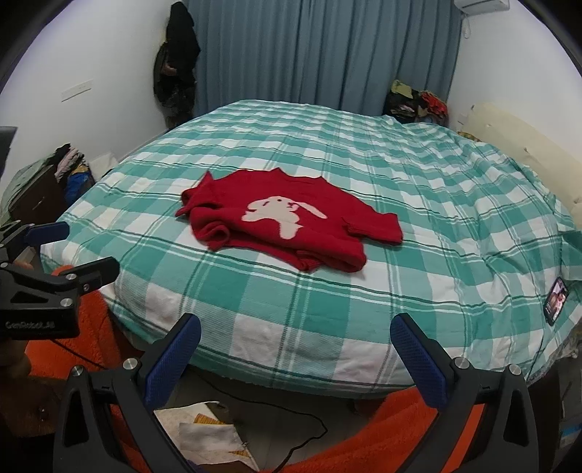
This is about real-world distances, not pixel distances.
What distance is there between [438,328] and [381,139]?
3.382 feet

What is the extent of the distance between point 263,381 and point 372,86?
2.448 meters

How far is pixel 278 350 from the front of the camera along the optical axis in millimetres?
312

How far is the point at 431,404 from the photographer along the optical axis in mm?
65

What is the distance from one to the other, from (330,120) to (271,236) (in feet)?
3.640

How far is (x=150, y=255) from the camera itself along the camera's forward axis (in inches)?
14.25

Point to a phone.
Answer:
(555, 300)

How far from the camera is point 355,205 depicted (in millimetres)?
546

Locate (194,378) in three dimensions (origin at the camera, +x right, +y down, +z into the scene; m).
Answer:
(-0.335, 0.433, 0.609)

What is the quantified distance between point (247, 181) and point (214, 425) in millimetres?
536

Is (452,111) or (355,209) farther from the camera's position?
(452,111)

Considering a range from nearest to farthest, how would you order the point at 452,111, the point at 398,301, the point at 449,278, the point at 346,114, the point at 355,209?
the point at 398,301, the point at 449,278, the point at 355,209, the point at 346,114, the point at 452,111

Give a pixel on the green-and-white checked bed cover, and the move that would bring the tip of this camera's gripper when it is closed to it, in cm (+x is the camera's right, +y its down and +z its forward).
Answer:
[437,204], offset (46.5, -18.6, 48.3)

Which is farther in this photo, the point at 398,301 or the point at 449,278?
the point at 449,278

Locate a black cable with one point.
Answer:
(309, 414)

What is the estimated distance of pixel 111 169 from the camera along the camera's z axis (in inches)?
51.05

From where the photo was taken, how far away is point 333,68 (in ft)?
5.612

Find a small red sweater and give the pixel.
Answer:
(287, 218)

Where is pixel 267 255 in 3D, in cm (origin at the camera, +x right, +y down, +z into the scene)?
(-4.6, 0.9, 38.8)

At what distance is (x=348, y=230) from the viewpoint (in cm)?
46.1

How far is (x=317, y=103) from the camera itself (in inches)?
80.48
